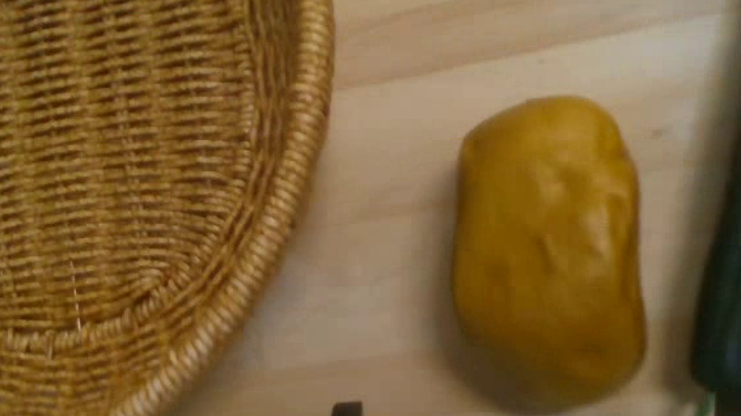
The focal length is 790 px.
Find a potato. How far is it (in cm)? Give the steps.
Location: (547, 253)
Edges: (539, 99), (553, 406)
Apparent size = sqrt((553 - 539)**2 + (406 - 99)**2) = 307 px
True size ~ 9.3 cm
Depth = focal length * true size / apparent size = 790 * 9.3 / 307 = 23.9 cm
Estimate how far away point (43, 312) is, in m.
0.297
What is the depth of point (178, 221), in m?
0.288
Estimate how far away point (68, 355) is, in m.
0.293
